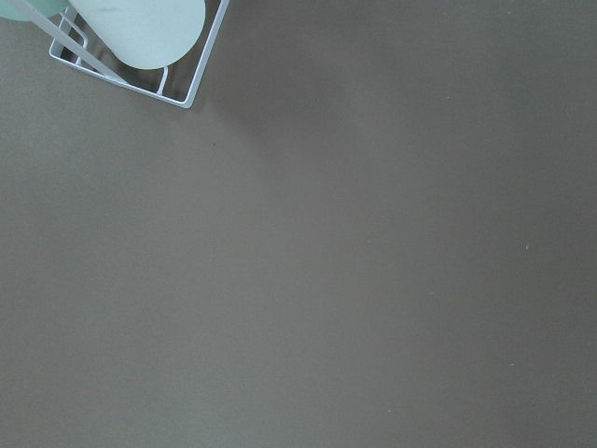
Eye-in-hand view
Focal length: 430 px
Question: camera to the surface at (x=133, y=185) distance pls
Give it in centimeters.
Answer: 39.1 cm

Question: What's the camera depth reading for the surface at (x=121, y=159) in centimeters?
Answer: 39.2 cm

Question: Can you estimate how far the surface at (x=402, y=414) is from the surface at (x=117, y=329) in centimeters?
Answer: 26.4 cm

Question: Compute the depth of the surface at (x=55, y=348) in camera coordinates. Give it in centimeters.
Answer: 39.2 cm

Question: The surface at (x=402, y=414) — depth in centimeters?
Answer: 37.7 cm

